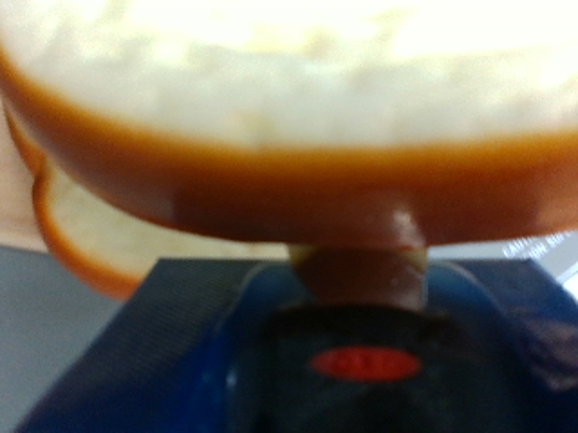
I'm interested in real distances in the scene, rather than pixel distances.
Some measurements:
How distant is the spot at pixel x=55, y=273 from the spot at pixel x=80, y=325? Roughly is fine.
14 millimetres

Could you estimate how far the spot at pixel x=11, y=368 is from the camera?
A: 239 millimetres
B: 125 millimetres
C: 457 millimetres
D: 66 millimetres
B

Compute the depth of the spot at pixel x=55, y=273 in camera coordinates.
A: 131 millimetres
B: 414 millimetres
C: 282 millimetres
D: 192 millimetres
A

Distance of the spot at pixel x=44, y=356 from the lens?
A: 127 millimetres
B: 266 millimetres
A

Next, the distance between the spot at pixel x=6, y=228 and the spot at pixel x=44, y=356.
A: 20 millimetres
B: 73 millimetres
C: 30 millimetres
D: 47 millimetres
C

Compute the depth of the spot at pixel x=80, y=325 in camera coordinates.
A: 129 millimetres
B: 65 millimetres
A

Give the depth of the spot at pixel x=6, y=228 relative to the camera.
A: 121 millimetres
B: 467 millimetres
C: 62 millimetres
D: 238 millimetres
A

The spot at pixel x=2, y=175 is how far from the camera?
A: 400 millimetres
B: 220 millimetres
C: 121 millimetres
C

